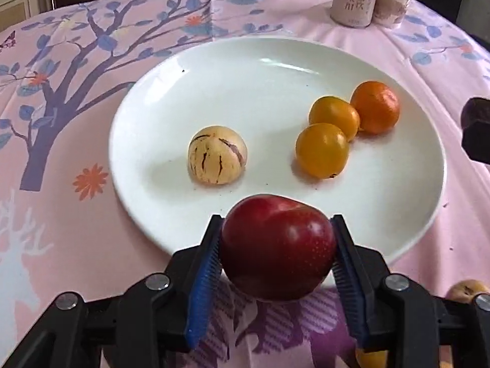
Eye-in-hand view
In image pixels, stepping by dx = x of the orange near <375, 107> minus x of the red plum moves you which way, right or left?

Right

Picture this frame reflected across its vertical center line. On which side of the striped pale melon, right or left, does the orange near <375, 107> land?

Left

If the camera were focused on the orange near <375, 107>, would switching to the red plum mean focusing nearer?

Yes

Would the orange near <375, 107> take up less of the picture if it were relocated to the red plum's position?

No

